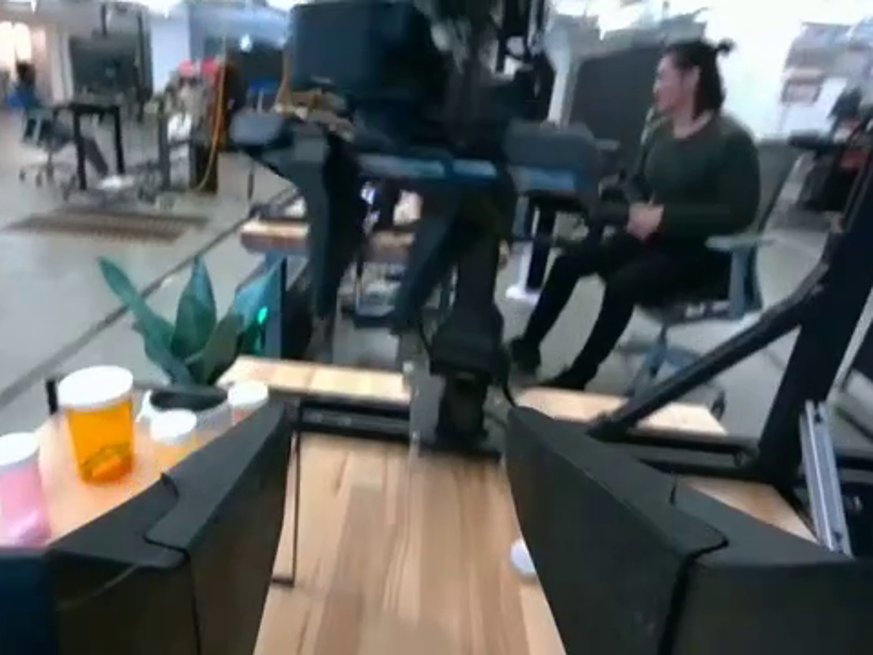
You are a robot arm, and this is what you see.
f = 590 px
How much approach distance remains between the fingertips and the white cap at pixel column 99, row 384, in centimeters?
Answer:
25.7
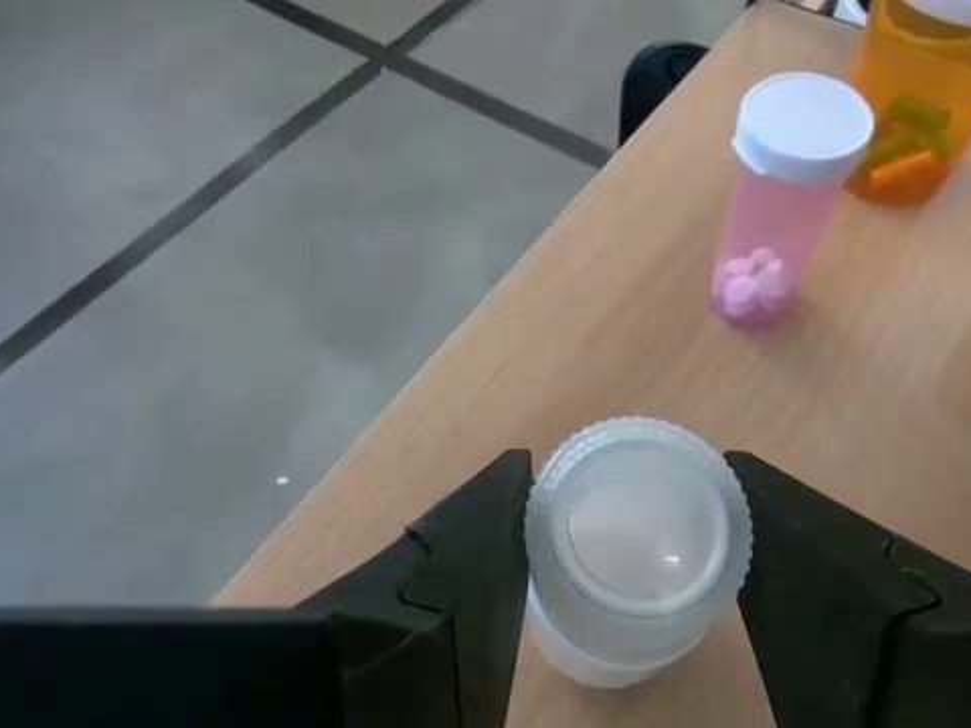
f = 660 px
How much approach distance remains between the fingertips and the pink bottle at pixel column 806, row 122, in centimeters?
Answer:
4.2
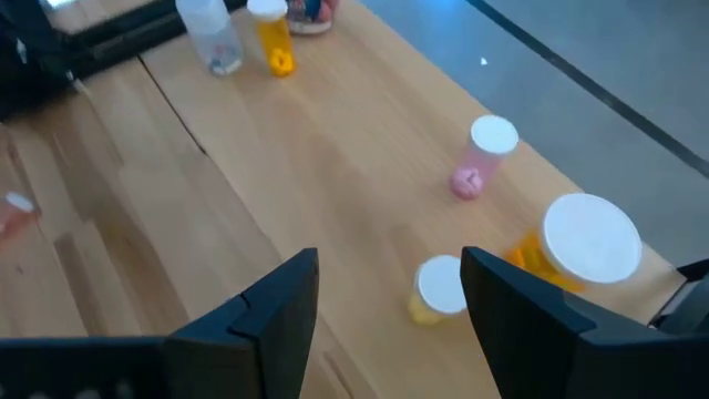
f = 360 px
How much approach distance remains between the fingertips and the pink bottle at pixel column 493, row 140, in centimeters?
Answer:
10.2
